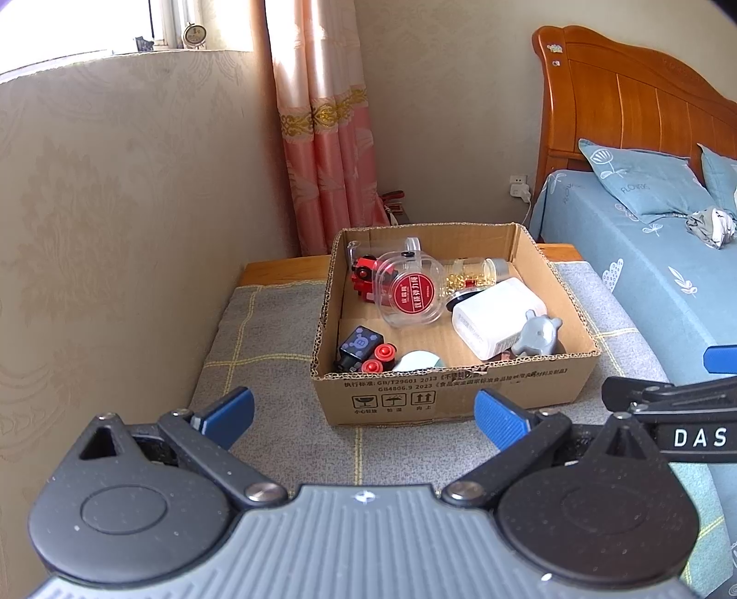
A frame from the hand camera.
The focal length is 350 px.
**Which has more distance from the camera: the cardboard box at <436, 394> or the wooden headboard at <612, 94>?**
The wooden headboard

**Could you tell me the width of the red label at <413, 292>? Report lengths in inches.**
1.8 inches

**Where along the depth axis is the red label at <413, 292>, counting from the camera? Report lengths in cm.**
35.4 centimetres

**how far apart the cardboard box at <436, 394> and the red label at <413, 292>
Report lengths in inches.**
4.7 inches

